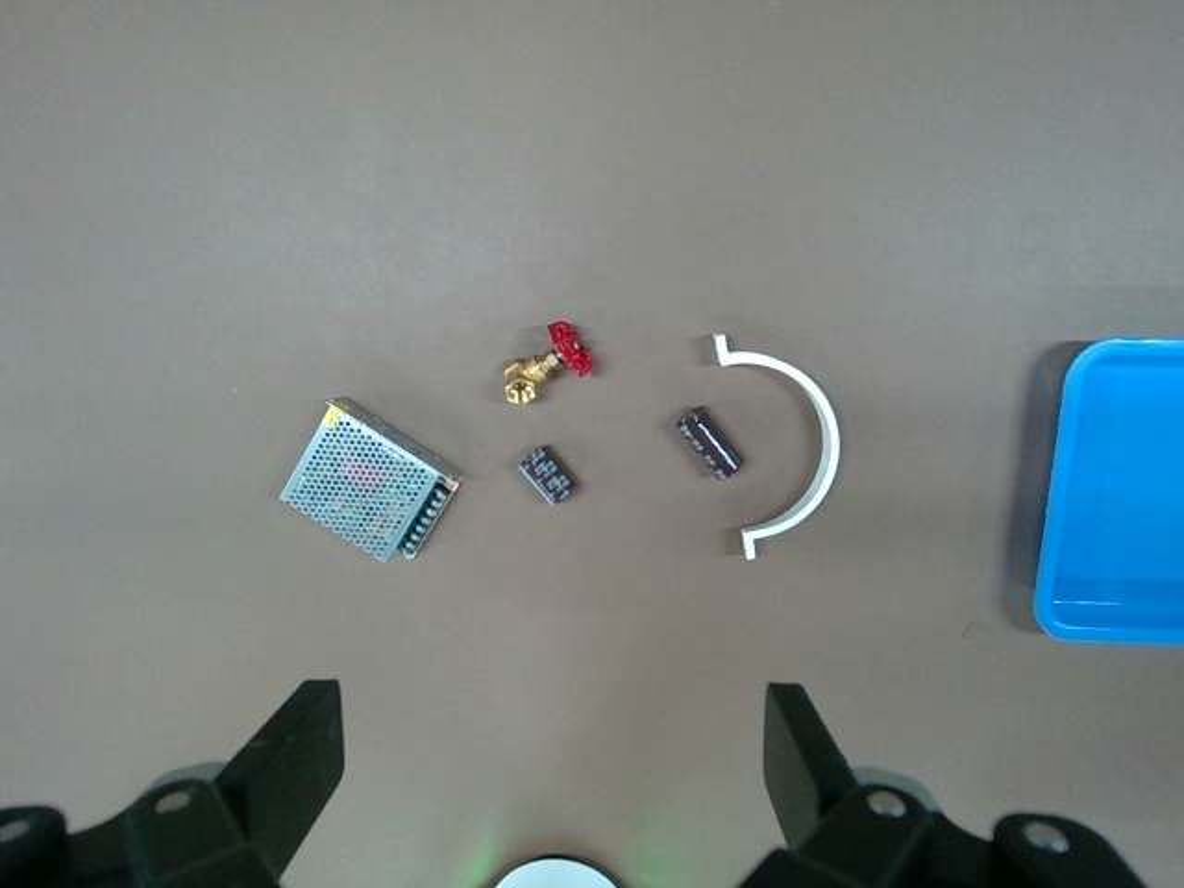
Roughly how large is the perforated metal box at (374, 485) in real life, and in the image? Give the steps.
Real size: about 12.5 cm
Endpoints: (310, 446), (434, 522)
Size in the image = sqrt((434 - 310)^2 + (522 - 446)^2) = 145 px
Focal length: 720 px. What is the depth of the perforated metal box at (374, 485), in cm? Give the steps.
Depth = focal length * real size / size in the image = 720 * 12.5 / 145 = 62.1 cm
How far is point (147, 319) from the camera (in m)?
0.635
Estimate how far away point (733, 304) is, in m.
0.614
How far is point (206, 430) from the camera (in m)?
0.652
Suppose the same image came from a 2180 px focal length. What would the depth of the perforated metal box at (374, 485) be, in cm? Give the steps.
Depth = focal length * real size / size in the image = 2180 * 12.5 / 145 = 187.9 cm
